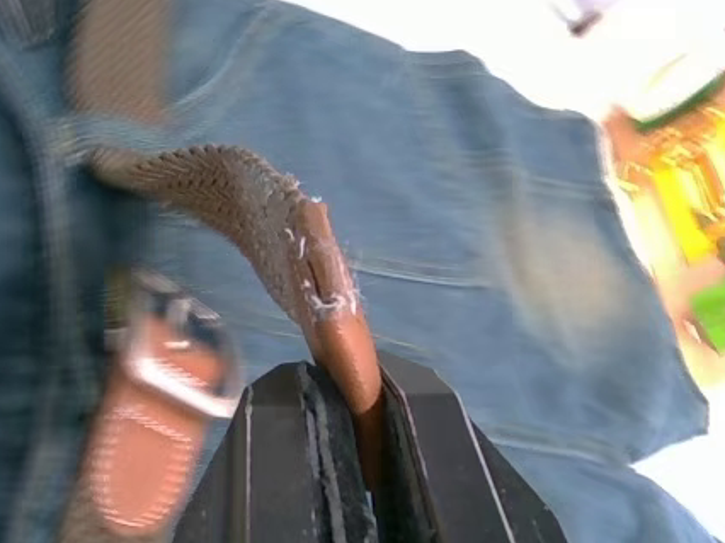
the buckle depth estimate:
19.3 cm
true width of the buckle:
3.8 cm
